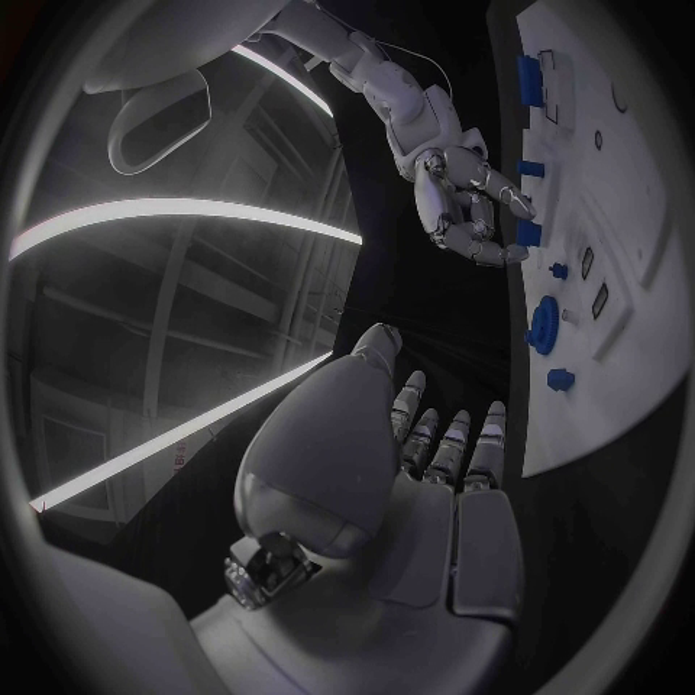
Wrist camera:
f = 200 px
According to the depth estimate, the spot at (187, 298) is 1.63 m from the camera.
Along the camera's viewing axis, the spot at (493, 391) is 0.75 m out.
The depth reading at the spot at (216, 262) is 1.80 m.
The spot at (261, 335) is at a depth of 2.37 m.
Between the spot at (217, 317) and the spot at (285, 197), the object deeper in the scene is the spot at (285, 197).
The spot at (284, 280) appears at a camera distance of 2.49 m.
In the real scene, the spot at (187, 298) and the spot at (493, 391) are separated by 2.56 m, point to point.
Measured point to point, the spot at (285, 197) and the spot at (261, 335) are 1.54 m apart.
